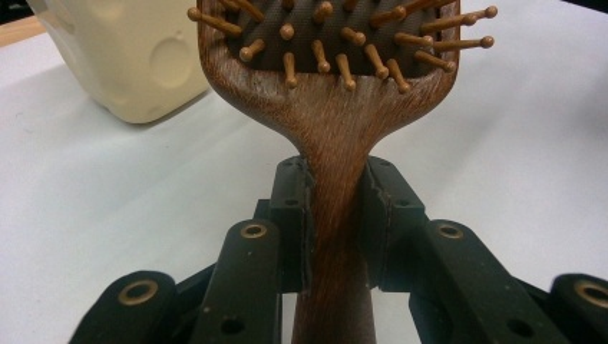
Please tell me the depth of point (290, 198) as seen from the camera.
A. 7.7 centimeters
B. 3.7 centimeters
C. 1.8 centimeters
A. 7.7 centimeters

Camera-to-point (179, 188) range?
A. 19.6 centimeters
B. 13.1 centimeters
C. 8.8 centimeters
A. 19.6 centimeters

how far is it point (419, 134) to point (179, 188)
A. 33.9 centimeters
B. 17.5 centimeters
B. 17.5 centimeters

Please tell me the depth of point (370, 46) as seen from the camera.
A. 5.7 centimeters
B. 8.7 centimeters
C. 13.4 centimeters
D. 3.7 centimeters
B. 8.7 centimeters

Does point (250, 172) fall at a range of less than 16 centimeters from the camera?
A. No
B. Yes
A. No

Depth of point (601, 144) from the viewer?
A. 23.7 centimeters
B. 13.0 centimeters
A. 23.7 centimeters

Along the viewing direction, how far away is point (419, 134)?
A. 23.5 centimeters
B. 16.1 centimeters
A. 23.5 centimeters

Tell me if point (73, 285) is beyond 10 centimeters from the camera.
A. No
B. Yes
B. Yes

